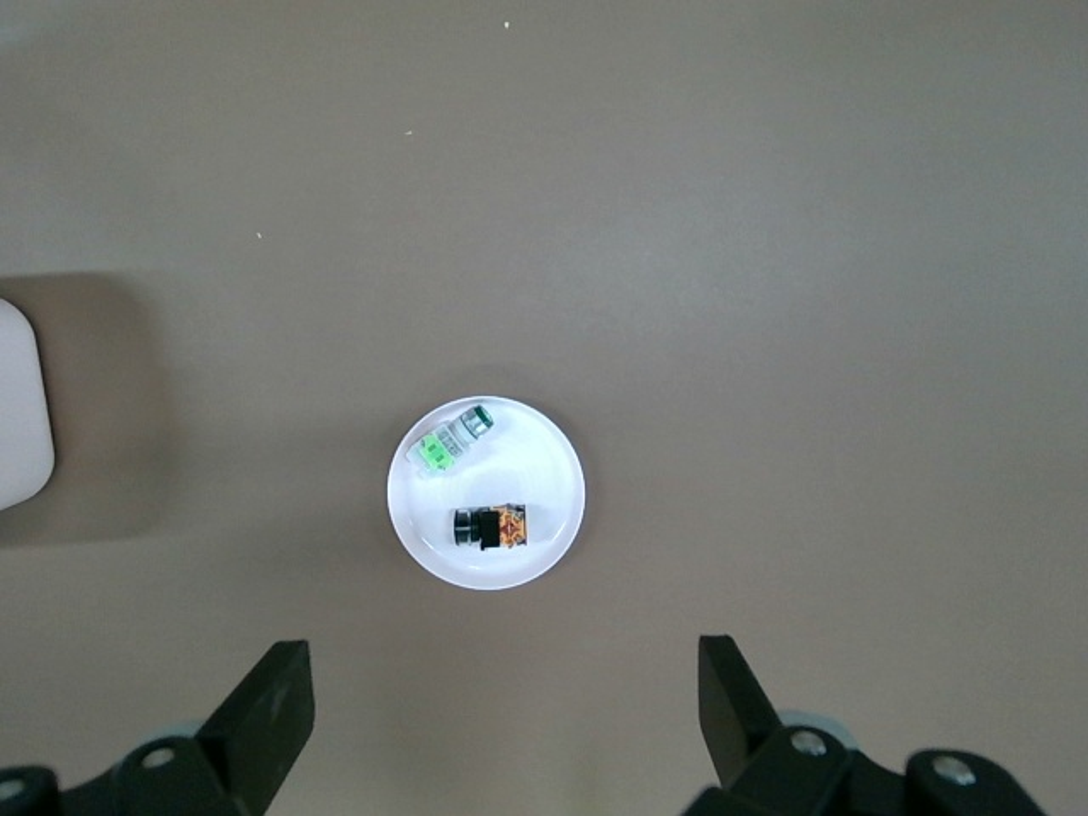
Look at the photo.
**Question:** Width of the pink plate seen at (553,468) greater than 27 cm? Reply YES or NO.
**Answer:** NO

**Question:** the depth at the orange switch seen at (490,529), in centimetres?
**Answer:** 60.6

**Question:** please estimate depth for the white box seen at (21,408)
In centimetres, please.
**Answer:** 58.0

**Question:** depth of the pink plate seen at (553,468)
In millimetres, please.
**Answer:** 625

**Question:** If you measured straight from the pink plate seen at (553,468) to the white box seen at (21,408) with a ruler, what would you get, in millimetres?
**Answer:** 480

